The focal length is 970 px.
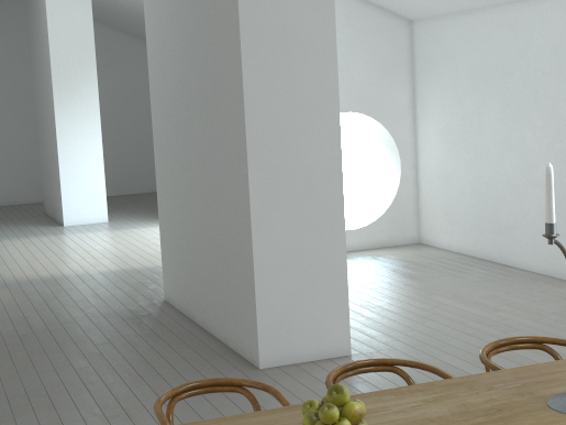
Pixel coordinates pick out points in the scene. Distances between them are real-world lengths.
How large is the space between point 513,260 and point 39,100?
9.46 metres

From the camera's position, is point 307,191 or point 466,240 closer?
point 307,191

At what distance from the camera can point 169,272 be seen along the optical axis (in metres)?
8.96

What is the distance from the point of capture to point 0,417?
600 cm

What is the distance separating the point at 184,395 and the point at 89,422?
2021 mm

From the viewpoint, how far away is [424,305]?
8.48 metres

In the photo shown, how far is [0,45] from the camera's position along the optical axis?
18.4 metres

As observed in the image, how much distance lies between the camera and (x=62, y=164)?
14969mm

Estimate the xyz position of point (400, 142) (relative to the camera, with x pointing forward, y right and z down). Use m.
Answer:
(11.54, 1.38, -0.82)

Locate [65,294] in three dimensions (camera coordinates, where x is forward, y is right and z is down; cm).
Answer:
(975, -220, 83)

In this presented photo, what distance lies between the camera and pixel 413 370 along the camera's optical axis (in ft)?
21.7

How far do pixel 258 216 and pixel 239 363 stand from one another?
110cm

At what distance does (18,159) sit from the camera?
18683mm

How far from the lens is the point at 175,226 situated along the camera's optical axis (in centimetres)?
861

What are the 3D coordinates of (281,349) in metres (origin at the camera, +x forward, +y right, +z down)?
(6.85, -0.01, 0.96)

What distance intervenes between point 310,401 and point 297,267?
3765 millimetres

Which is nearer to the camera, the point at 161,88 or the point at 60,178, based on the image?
the point at 161,88

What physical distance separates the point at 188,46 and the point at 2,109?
11.8 metres

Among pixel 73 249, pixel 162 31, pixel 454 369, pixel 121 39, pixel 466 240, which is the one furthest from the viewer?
pixel 121 39

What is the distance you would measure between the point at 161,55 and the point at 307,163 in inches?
93.0

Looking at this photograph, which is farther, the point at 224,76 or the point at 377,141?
the point at 377,141

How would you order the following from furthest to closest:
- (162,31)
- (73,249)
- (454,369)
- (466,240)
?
(73,249)
(466,240)
(162,31)
(454,369)

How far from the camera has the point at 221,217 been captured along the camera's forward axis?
23.9 ft
